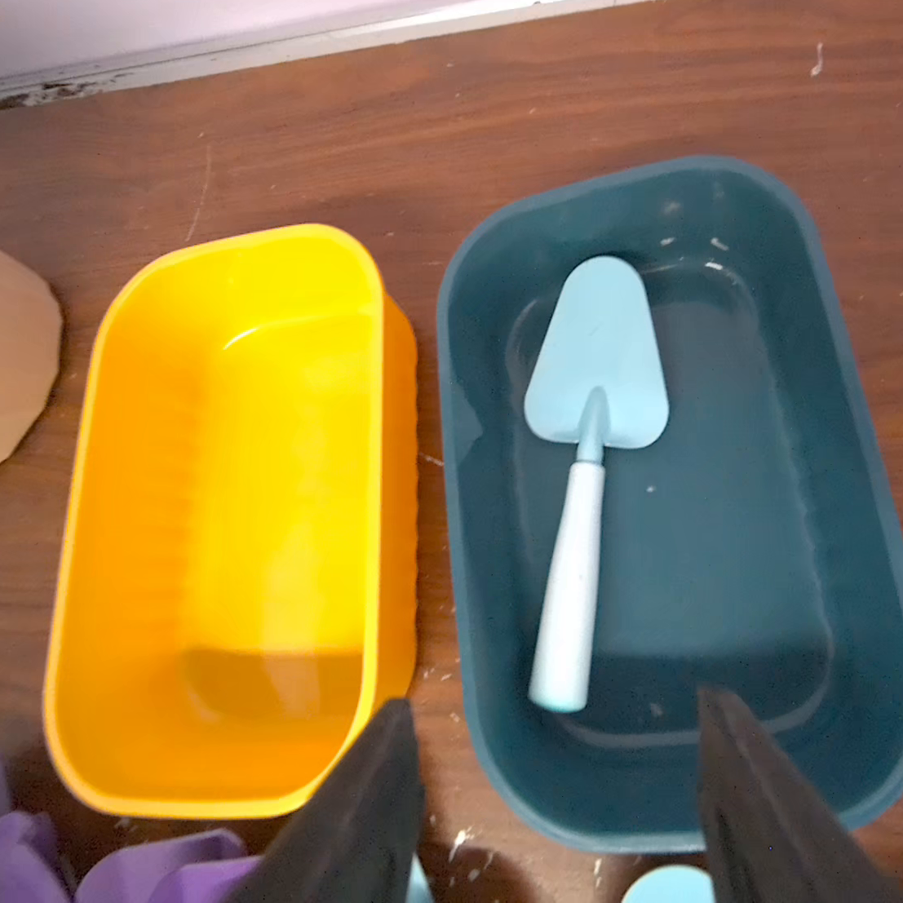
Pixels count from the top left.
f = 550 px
the yellow box seen at x=233, y=622 L-R distance from jaws: 16.5 cm to the left.
tool tip to the shovel seen at x=598, y=384 along axis: 18.6 cm.
the shovel seen at x=598, y=384 left/right of gripper: Right.
TCP approach offset of the yellow box seen at x=233, y=622: 16.3 cm.
